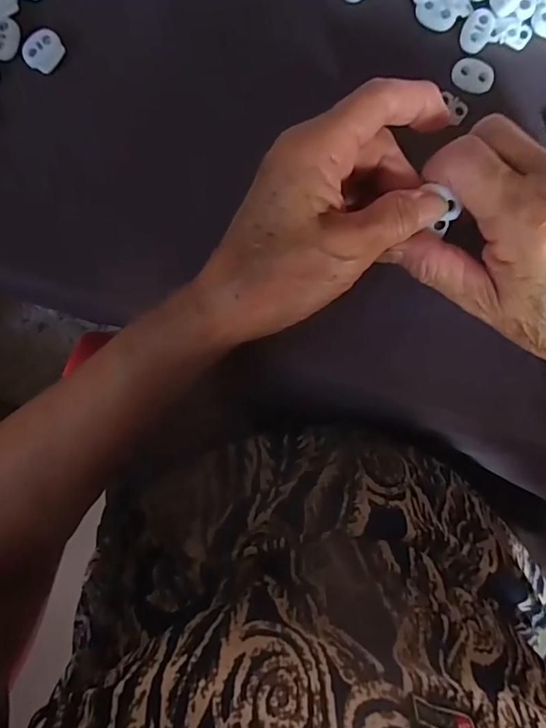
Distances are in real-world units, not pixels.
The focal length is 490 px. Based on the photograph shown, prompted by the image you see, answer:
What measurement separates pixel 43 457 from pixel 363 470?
17.8cm

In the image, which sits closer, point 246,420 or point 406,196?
point 406,196

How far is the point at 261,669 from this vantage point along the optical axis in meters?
0.185

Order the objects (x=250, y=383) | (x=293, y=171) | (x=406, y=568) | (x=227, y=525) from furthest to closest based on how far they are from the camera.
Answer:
(x=250, y=383) → (x=227, y=525) → (x=406, y=568) → (x=293, y=171)

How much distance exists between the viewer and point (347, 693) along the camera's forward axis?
0.184m

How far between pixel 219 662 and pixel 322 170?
7.78 inches

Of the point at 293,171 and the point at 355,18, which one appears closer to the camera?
the point at 293,171

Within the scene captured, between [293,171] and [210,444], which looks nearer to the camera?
[293,171]

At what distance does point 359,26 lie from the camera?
0.899ft

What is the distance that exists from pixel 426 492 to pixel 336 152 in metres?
0.203

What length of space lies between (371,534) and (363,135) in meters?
0.197

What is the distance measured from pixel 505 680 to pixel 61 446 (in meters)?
0.233

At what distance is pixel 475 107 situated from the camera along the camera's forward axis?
0.274 meters

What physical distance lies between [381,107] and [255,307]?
0.323 ft

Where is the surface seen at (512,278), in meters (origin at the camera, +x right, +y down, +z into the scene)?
(0.103, -0.037, 0.211)

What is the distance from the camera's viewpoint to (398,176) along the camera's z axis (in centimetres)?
23.0

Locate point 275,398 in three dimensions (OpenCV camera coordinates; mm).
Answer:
(2, 23, 323)

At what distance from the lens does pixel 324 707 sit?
17.6cm

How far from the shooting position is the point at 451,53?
10.67 inches

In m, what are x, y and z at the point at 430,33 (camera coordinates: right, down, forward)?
(0.087, -0.183, 0.272)

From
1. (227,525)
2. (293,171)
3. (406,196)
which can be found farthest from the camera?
(227,525)

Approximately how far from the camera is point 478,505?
0.319 meters

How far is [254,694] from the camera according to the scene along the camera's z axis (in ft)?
0.572
